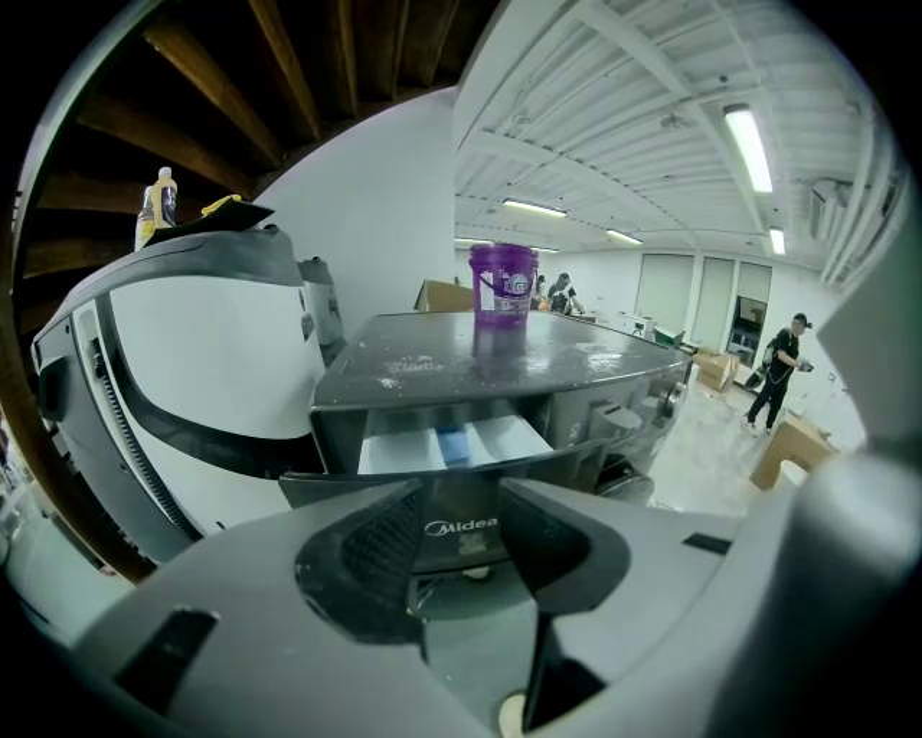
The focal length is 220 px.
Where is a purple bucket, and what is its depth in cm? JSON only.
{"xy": [504, 267], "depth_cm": 45.4}
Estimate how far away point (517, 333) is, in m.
0.41
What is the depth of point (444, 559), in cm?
13.1
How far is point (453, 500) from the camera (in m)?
0.12
